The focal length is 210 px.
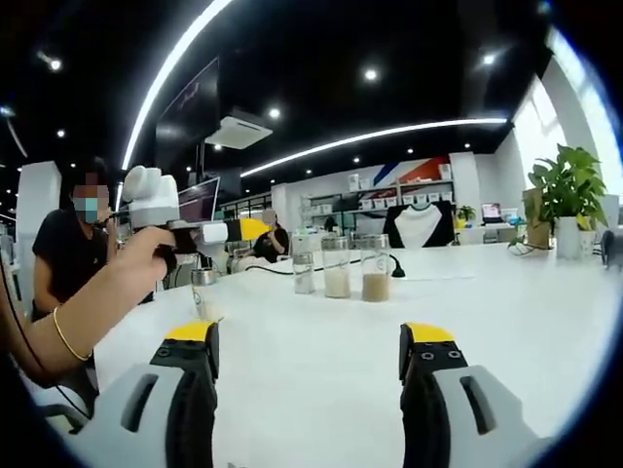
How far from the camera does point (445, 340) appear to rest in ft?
0.245

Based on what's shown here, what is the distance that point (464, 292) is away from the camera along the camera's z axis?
11.79 inches

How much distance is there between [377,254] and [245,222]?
22.8 centimetres

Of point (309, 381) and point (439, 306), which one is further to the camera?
point (439, 306)

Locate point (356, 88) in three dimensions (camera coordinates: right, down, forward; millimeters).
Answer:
(733, -2195, 2461)

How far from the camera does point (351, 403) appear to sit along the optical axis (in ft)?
0.407

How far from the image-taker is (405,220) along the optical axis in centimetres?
116.3

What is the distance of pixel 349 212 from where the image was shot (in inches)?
157.69

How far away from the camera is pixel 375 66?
194.0 cm

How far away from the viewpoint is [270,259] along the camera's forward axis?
249.7 cm

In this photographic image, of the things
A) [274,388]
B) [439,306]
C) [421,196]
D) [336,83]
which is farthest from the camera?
[421,196]

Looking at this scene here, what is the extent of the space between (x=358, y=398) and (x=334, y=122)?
162.45 inches

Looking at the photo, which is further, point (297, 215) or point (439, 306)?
point (297, 215)

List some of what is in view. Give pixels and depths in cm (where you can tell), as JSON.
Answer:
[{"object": "white desk", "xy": [506, 322]}, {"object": "seasoning bottle", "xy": [203, 294], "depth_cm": 28.8}]

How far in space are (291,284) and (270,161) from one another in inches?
197.41

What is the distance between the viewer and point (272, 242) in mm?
2519

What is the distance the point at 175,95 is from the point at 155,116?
64.5cm

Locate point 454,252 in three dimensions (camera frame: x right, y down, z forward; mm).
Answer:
(629, 78, 720)
